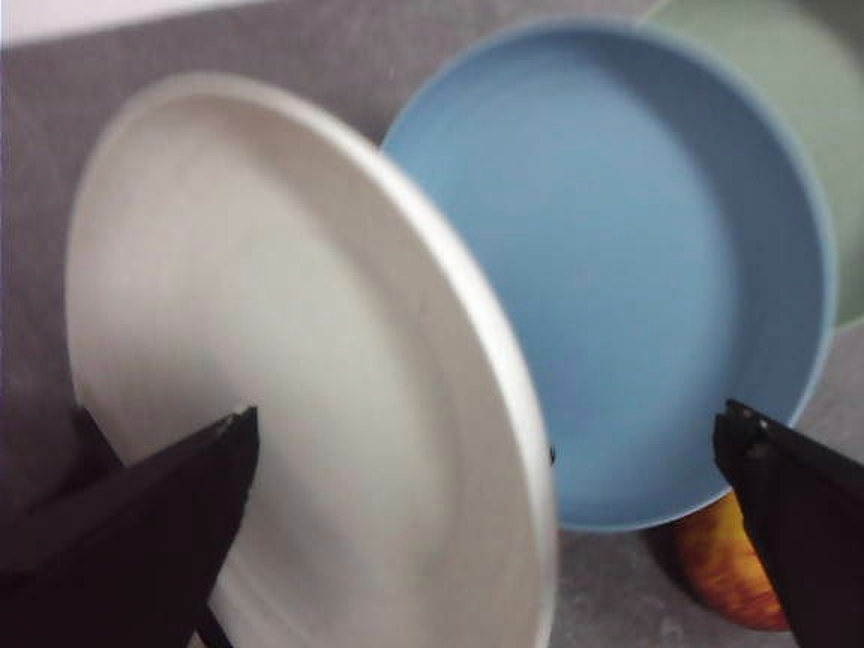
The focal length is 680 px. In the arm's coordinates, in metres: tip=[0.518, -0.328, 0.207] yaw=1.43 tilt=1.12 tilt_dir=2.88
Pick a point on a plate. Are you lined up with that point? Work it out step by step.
Plate: at (300, 363)
Going straight down, the gripper lands at: (431, 568)
Offset right in the picture ≈ -0.046 m
Offset up in the picture ≈ 0.058 m
Picture right, in the arm's axes = (cos(yaw), sin(yaw)) = (cos(1.43), sin(1.43)) = (0.140, 0.990)
Picture up, in the arm's axes = (-sin(yaw), cos(yaw)) = (-0.990, 0.140)
Move = offset right × picture right + offset up × picture up = -0.046 × (0.140, 0.990) + 0.058 × (-0.990, 0.140) = (-0.064, -0.037) m
New position = tip + move = (0.518, -0.328) + (-0.064, -0.037) = (0.454, -0.365) m
Distance to move = √((-0.064)² + (-0.037)²) = 0.074 m
Lined up (within 0.02 m)? 0.074 ≥ 0.02, so no
